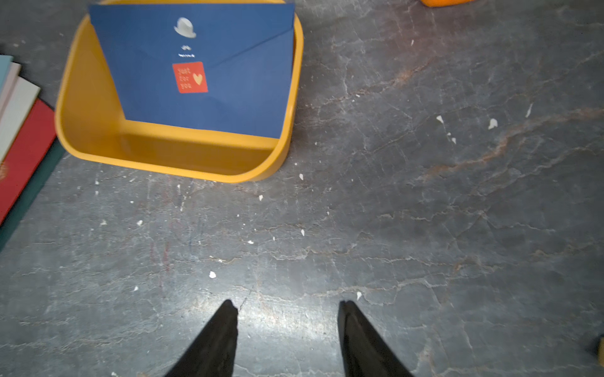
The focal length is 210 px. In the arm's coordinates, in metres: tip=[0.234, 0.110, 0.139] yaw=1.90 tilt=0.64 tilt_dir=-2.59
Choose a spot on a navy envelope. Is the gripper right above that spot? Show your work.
Navy envelope: pixel (242, 43)
Spot straight below the gripper: (312, 261)
Error right in the picture ≈ -0.053 m
Error up in the picture ≈ 0.181 m
Picture right, in the arm's axes = (cos(yaw), sin(yaw)) = (cos(1.90), sin(1.90)) = (-0.323, 0.946)
Picture up, in the arm's axes = (-sin(yaw), cos(yaw)) = (-0.946, -0.323)
Move = error right × picture right + error up × picture up = -0.053 × (-0.323, 0.946) + 0.181 × (-0.946, -0.323) = (-0.154, -0.109) m
Goal = tip + move = (0.234, 0.110) + (-0.154, -0.109) = (0.080, 0.001) m
Distance to move = √((-0.154)² + (-0.109)²) = 0.189 m
Lined up (within 0.02 m)? 0.189 ≥ 0.02, so no
